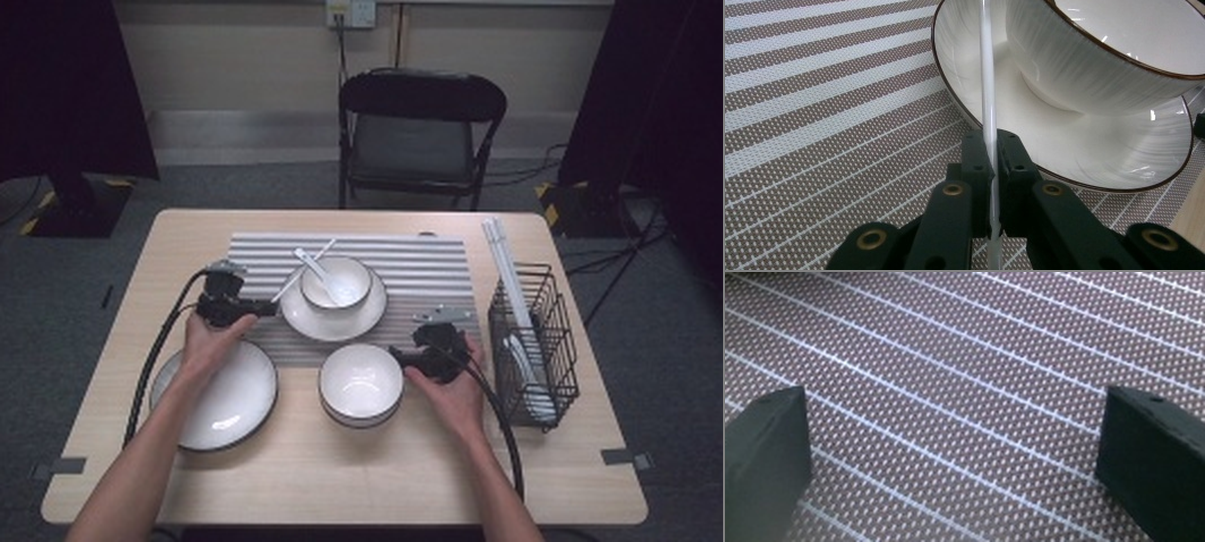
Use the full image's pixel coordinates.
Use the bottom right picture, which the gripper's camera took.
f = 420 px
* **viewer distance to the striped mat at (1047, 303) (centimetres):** 13
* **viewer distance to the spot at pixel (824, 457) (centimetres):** 10
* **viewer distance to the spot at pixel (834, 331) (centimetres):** 12
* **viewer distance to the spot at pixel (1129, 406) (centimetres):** 8
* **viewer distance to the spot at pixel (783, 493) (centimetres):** 7
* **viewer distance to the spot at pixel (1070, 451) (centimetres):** 11
